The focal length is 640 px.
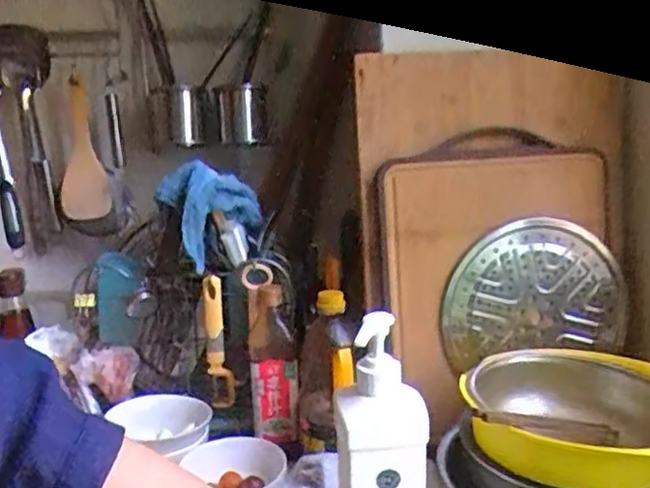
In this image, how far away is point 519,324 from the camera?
865 mm

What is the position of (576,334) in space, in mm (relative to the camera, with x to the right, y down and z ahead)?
(335, 120, 852)

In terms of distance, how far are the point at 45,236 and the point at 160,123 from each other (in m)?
0.261

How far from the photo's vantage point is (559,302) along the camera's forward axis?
849 millimetres

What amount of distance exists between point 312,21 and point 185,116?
0.802ft

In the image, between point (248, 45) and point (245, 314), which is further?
point (248, 45)

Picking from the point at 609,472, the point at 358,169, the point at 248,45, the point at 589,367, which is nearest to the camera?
the point at 609,472

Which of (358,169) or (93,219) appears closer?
(358,169)

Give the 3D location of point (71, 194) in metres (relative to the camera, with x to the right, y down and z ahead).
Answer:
(-0.400, -0.078, 1.010)

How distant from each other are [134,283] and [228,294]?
0.426ft

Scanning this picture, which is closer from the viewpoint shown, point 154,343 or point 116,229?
point 154,343

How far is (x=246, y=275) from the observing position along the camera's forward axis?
89.2cm

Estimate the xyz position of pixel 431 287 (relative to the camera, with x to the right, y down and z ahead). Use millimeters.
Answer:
(140, 56, 838)

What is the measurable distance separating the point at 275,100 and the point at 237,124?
0.071 metres

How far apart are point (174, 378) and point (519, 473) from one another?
511mm

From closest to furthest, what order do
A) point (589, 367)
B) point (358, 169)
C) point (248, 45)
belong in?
point (589, 367) < point (358, 169) < point (248, 45)

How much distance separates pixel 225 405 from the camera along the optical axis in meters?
0.920

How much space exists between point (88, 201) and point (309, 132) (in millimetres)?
366

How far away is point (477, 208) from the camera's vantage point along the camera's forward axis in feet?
2.861

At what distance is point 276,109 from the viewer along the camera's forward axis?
1.016 m

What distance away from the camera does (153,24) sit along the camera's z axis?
3.184ft

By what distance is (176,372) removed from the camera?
36.47 inches

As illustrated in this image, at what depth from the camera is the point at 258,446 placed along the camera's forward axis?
0.832m
